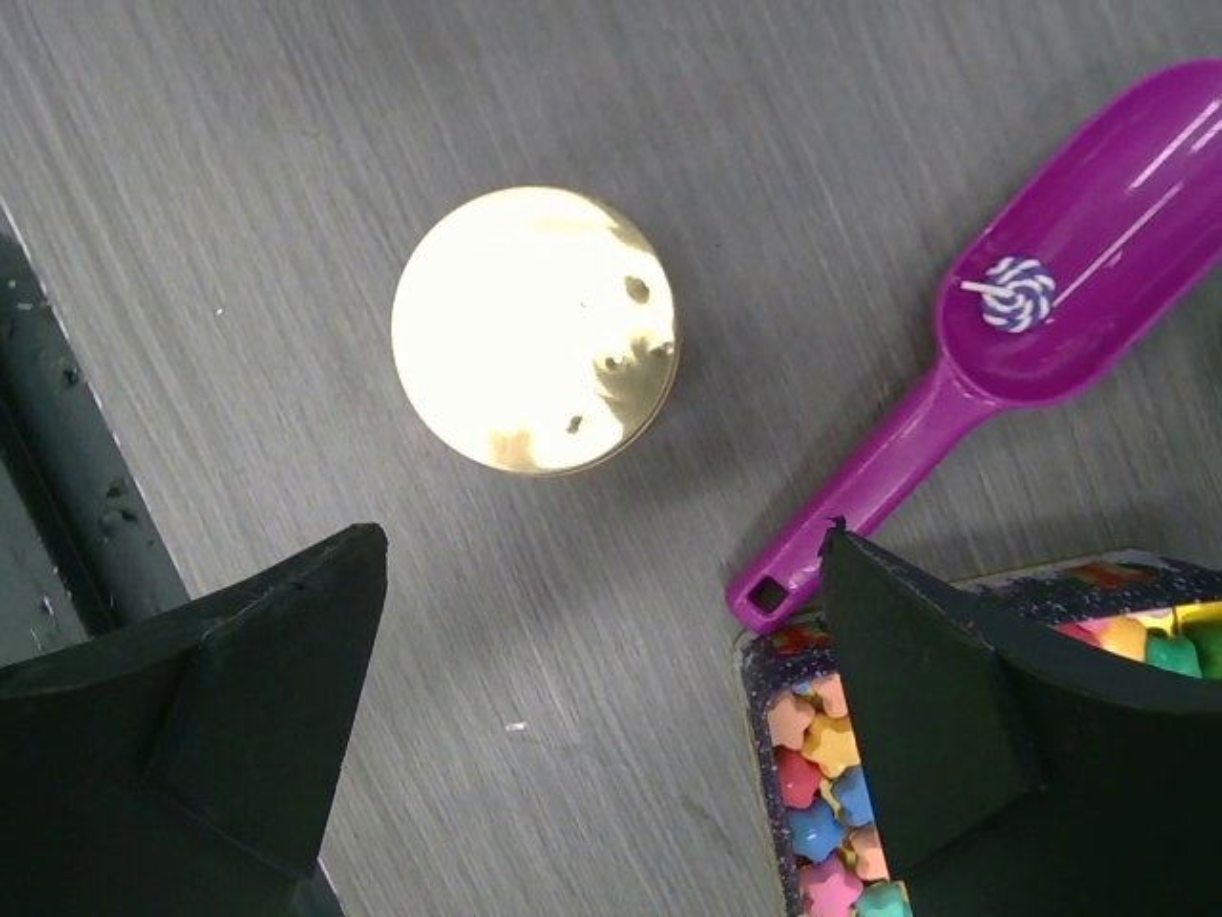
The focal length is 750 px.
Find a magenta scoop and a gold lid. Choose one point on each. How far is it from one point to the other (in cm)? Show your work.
Magenta scoop: at (1114, 230), depth ≈ 23.9 cm
Gold lid: at (531, 325), depth ≈ 20.8 cm
Gap across the image ≈ 18.8 cm
Depth gap = 23.9 - 20.8 = 3.1 cm
Straight-line distance = √(gap across the image² + depth gap²) = √(18.8² + 3.1²) = 19.1 cm
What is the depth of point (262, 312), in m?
0.276
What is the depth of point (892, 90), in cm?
26.9
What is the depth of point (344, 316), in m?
0.276
